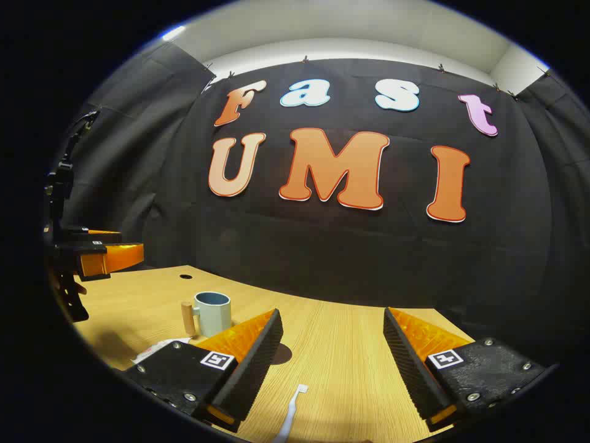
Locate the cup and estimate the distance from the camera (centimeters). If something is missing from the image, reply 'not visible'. (213,312), 27.7 centimetres
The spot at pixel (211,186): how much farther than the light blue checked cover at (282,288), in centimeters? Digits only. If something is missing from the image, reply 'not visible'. not visible
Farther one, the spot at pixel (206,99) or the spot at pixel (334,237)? spot at pixel (206,99)
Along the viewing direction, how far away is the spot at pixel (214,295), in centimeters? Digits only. 33.6
